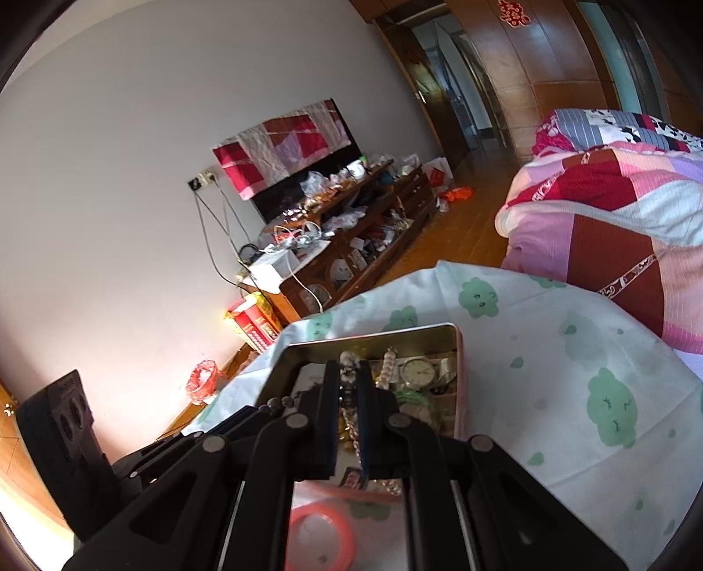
Please determine whether the spot at (x=414, y=99) is closer to the camera than the spot at (x=353, y=234).
=> no
Which one is more distant from the lens: the spot at (x=459, y=83) or the spot at (x=159, y=135)?
=> Checking the spot at (x=459, y=83) against the spot at (x=159, y=135), the farther from the camera turns out to be the spot at (x=459, y=83).
At what distance from the camera does the spot at (x=378, y=225) appear (cm)?
=> The depth of the spot at (x=378, y=225) is 160 centimetres.
400 centimetres — is the spot at (x=437, y=140) closer than that to the camera?
=> yes
